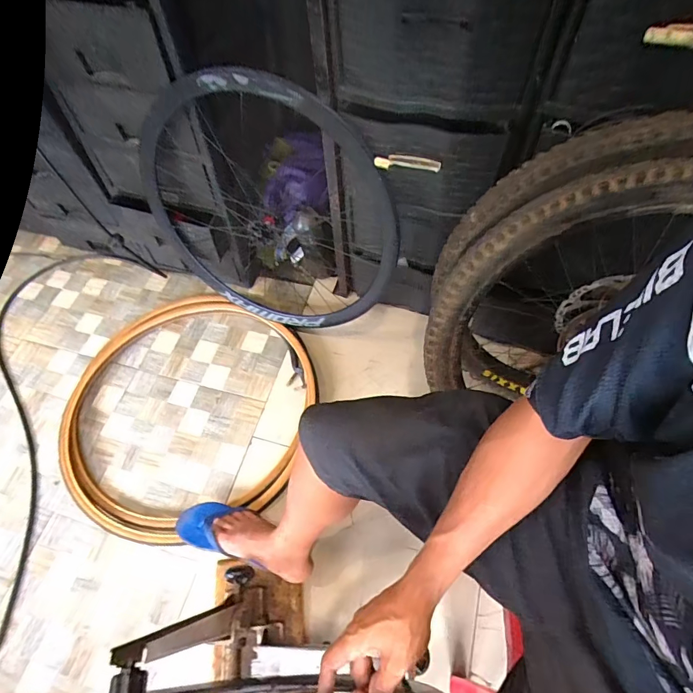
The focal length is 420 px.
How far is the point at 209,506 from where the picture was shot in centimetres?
95.1

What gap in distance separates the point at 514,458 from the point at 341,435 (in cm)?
21.9

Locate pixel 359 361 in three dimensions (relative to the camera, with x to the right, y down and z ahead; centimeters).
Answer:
(3.5, 4.1, 117.2)

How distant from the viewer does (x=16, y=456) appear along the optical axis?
1.09m

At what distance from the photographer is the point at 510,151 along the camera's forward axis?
74.1 centimetres

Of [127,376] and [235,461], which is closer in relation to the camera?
[235,461]

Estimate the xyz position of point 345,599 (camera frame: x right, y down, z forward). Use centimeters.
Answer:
(-0.2, 53.4, 87.9)

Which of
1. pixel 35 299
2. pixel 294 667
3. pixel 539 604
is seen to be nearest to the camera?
pixel 539 604

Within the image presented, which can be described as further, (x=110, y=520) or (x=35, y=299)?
(x=35, y=299)

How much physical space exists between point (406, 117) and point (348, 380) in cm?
65.7

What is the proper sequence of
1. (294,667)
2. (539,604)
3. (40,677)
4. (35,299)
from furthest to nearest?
(35,299) → (40,677) → (294,667) → (539,604)

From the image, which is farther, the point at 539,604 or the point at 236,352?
the point at 236,352

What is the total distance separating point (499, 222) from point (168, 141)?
71.2 cm

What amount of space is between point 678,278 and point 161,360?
1222 mm

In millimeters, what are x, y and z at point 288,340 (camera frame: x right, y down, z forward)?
(-166, -18, 1201)

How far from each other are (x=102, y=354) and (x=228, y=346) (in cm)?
37.1

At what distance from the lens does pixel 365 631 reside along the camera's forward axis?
42.8 cm

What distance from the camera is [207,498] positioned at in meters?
1.01

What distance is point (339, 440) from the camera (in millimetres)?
542

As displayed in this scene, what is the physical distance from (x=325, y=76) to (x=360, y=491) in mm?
708

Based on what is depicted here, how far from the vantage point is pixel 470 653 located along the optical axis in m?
0.84

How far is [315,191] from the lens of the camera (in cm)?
107.1

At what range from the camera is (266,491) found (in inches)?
39.21
